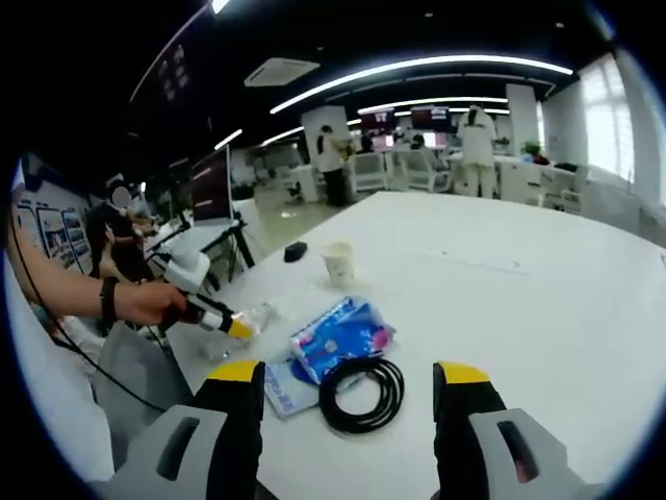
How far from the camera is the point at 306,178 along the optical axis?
4094mm

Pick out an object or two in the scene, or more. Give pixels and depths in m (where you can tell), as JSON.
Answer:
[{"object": "tissue pack", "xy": [338, 335], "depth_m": 0.322}, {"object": "cable coil", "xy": [361, 393]}]

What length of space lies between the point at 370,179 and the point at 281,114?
354.8cm

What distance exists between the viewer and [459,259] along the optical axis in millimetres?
492

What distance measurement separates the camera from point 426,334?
329 mm

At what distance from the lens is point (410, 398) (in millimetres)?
240

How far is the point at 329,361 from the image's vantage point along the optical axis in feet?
0.970

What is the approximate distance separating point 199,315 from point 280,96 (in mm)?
5431

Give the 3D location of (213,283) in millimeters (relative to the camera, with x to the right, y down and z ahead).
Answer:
(-1021, 186, 1508)

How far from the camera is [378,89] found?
4.216 metres

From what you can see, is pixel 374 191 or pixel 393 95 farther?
pixel 393 95

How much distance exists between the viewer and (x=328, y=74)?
325.0 cm

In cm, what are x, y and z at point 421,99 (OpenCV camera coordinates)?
(196.8, -404.6, 419.1)

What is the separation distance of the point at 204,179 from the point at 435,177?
2.687m

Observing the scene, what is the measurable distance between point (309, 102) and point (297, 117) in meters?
0.500

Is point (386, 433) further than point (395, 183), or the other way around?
point (395, 183)

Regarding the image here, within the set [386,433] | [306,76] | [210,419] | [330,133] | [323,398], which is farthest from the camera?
[306,76]

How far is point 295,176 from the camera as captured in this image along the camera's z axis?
4.272 metres
